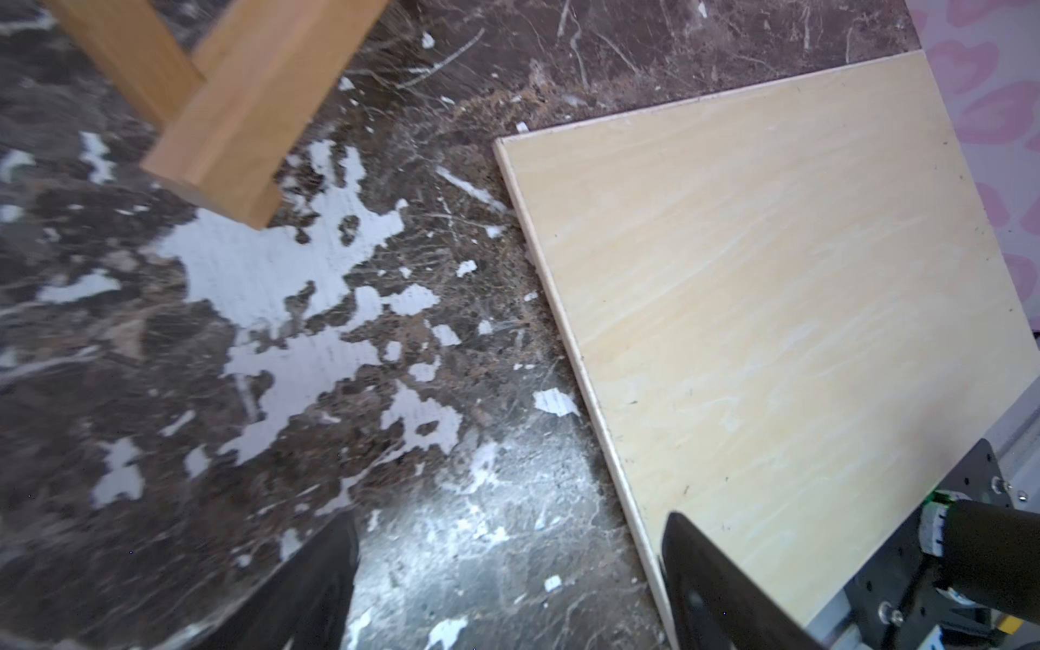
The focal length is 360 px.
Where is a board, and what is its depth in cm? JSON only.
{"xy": [771, 262], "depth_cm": 26.0}
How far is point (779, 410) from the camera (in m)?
0.24
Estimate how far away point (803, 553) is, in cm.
23.2
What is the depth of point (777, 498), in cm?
23.3
